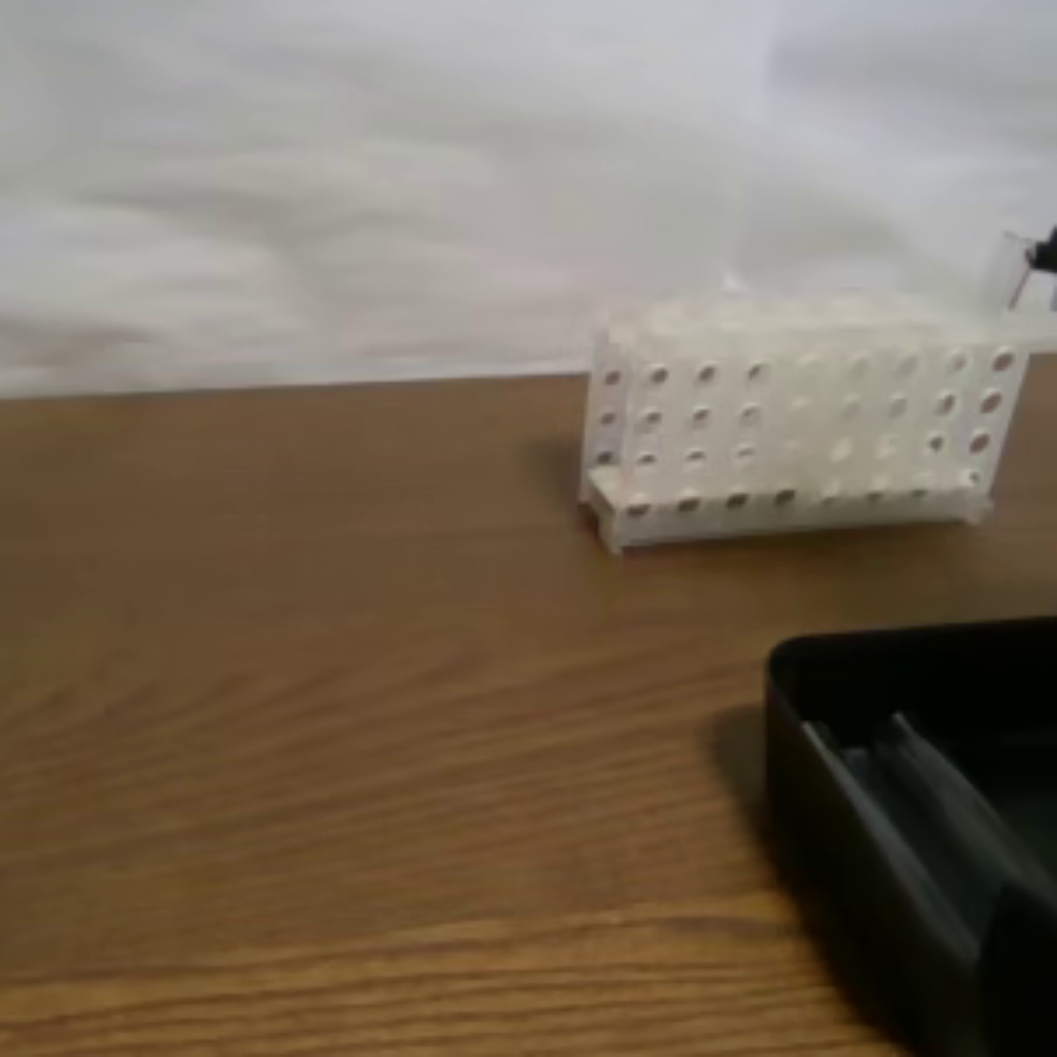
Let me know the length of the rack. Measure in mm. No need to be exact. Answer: 191 mm
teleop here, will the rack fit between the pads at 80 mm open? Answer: no
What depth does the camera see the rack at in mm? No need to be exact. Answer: 477 mm
